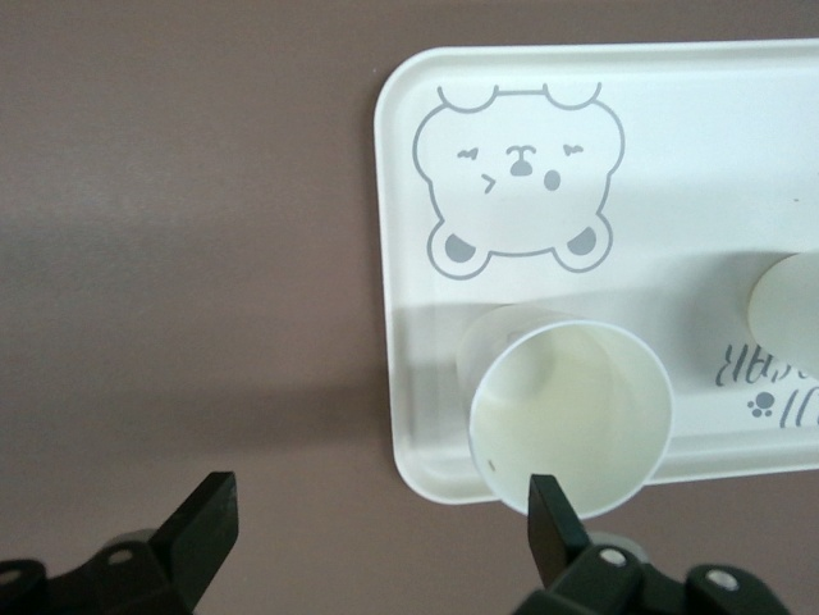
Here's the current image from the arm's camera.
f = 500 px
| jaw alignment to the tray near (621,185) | right 113 mm; up 118 mm |
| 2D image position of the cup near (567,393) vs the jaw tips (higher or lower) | higher |
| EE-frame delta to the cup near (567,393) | right 91 mm; up 11 mm; forward 99 mm |
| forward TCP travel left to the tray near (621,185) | 91 mm |
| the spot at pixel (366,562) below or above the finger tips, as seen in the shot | below |
